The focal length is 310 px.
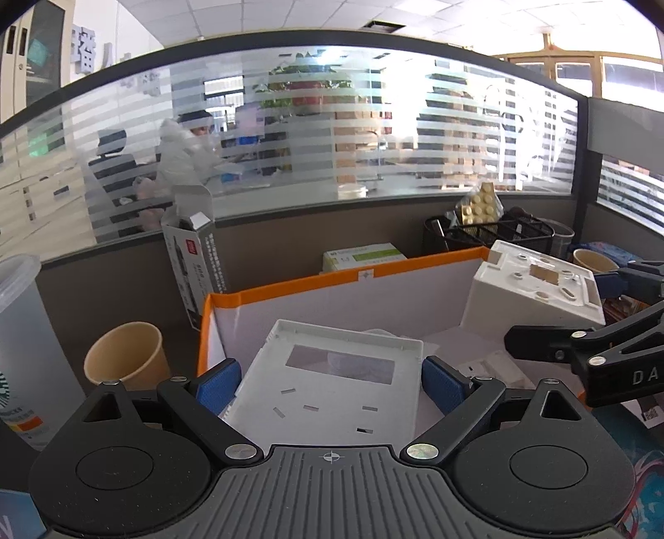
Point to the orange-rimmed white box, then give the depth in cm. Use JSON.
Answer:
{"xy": [299, 285], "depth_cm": 26.4}

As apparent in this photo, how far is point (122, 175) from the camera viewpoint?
28.6 cm

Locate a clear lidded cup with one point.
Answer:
[20,339]

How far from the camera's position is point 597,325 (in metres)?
0.12

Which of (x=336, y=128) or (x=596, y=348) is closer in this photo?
(x=596, y=348)

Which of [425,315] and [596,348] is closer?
[596,348]

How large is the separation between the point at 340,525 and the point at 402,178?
395mm

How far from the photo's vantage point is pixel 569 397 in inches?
2.74

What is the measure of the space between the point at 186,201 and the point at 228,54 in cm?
17.5

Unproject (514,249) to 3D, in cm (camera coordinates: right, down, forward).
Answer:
(12.8, -2.6, 19.1)

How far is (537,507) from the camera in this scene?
0.04m

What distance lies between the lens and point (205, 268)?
0.951ft

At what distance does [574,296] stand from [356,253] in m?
0.28

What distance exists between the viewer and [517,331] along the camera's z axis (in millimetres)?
143

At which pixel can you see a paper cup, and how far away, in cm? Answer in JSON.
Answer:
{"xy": [124, 353], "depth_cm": 22.9}

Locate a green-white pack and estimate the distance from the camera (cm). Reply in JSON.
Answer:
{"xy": [363, 255], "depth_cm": 38.1}

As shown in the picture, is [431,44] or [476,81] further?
[476,81]

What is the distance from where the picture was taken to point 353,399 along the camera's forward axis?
13.4 cm

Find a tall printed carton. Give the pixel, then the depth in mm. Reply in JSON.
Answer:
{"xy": [194, 265], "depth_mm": 297}

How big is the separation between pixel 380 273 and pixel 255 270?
17.3cm

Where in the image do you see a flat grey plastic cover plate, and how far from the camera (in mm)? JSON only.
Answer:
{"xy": [332, 390], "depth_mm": 138}

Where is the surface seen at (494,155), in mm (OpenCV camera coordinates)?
(243, -199, 393)

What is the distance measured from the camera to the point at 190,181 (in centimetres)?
31.6
